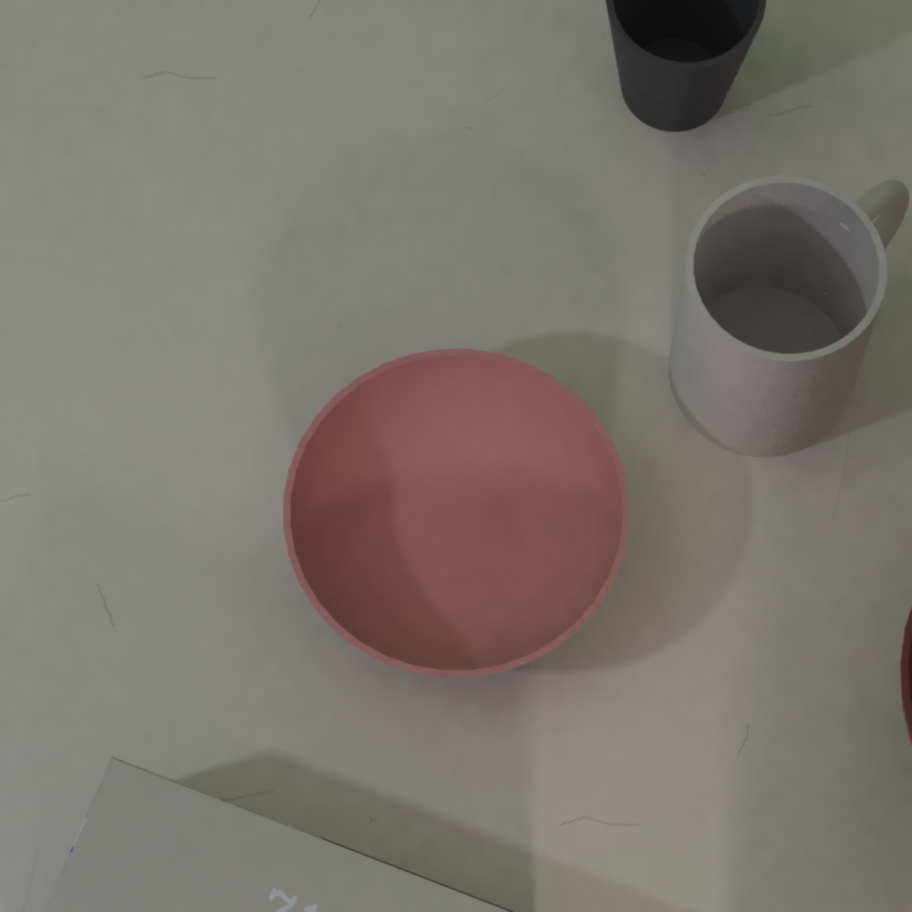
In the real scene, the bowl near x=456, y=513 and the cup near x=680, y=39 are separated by 0.8 ft, point to point.
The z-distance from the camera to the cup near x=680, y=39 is 4.7 ft.
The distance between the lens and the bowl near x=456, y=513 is 4.4 ft.
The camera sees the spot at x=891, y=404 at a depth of 4.5 ft.
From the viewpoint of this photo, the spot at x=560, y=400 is 4.4 ft away.
